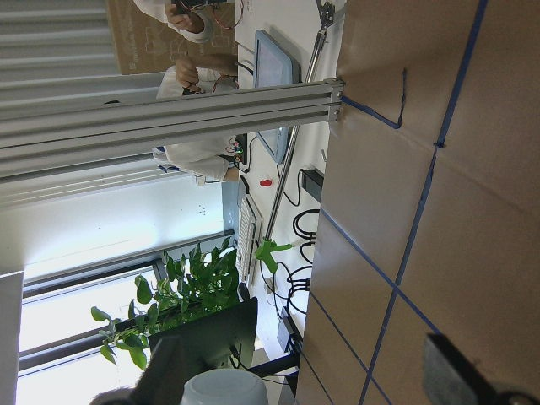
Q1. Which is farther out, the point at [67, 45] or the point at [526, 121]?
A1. The point at [67, 45].

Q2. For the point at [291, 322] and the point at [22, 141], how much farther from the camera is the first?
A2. The point at [291, 322] is 31 inches farther back.

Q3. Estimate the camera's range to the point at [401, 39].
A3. Approximately 20 inches.

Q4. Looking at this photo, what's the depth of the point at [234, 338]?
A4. Depth: 47 inches.

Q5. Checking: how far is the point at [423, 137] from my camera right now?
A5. Depth: 20 inches.

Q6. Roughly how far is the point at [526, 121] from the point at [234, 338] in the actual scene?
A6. 40 inches or so.

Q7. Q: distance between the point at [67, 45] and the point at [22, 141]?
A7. Straight line: 117 inches.

